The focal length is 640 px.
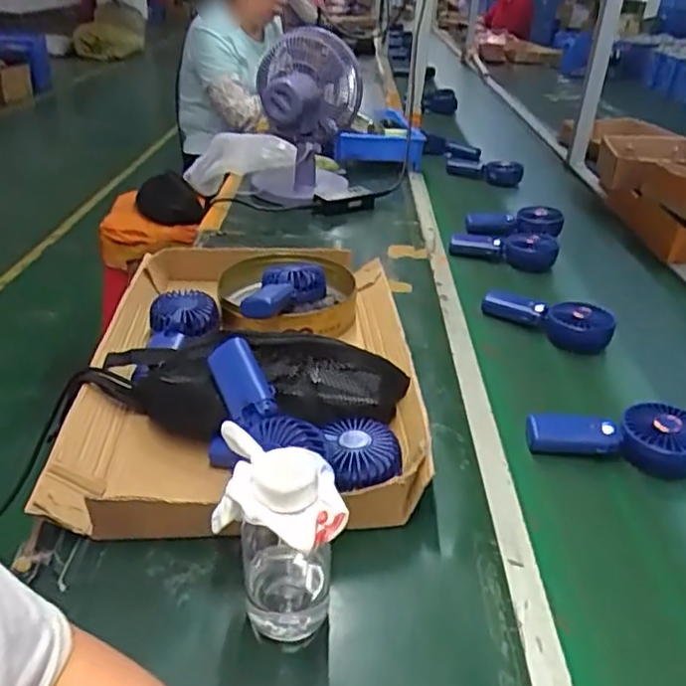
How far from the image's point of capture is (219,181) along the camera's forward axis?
134.6 cm

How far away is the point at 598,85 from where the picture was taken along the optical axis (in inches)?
91.20

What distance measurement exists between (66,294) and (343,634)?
1.93 meters

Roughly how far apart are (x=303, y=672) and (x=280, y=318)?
41.9cm

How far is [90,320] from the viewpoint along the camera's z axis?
2.09 metres

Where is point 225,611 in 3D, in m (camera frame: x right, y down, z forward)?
(-0.091, 0.208, 0.497)

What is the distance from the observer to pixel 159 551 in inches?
21.27

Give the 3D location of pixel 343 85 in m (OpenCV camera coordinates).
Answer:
(0.001, -0.484, 1.209)

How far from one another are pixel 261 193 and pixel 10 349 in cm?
128.3

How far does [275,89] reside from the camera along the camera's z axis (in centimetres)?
107.6

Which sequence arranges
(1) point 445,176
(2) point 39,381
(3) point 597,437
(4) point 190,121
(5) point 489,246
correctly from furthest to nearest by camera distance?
1. (2) point 39,381
2. (4) point 190,121
3. (1) point 445,176
4. (5) point 489,246
5. (3) point 597,437

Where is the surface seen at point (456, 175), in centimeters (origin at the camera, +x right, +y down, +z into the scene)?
(25.6, -37.6, 144.3)

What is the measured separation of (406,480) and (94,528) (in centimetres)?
26.5

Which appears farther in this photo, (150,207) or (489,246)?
(150,207)

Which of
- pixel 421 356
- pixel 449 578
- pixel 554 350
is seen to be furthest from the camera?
pixel 554 350

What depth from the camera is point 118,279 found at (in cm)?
156.0

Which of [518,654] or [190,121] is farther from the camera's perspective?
[190,121]

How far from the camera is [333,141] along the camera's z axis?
1.35m

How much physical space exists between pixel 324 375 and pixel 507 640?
0.30 m

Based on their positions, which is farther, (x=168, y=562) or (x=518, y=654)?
(x=168, y=562)

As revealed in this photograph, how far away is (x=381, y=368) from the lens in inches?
26.57

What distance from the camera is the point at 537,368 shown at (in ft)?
2.97

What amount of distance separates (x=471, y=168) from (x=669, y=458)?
98.5 cm
